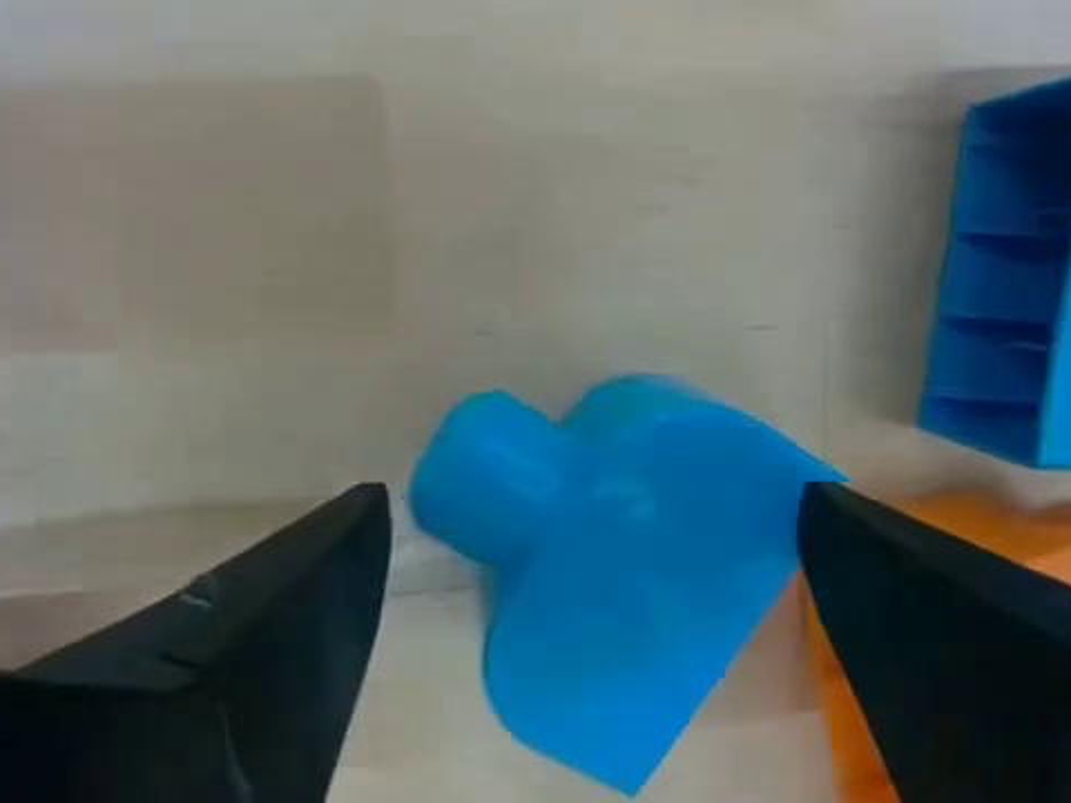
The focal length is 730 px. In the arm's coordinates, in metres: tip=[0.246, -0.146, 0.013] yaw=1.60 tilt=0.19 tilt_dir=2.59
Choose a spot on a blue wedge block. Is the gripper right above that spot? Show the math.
Blue wedge block: pixel (612, 567)
Where the gripper would land: (614, 519)
Offset right in the image ≈ 0.000 m
Offset up in the image ≈ -0.007 m
Image right, in the arm's axes = (cos(yaw), sin(yaw)) = (cos(1.60), sin(1.60)) = (-0.029, 1.000)
Image up, in the arm's axes = (-sin(yaw), cos(yaw)) = (-1.000, -0.029)
Move = offset right * image right + offset up * image up = 0.000 * (-0.029, 1.000) + (-0.007) * (-1.000, -0.029) = (0.007, 0.000) m
Goal = tip + move = (0.246, -0.146) + (0.007, 0.000) = (0.253, -0.146) m
Length of the move = sqrt(0.007^2 + 0.000^2) = 0.007 m
Lined up (within 0.02 m)? 0.007 < 0.02, so yes
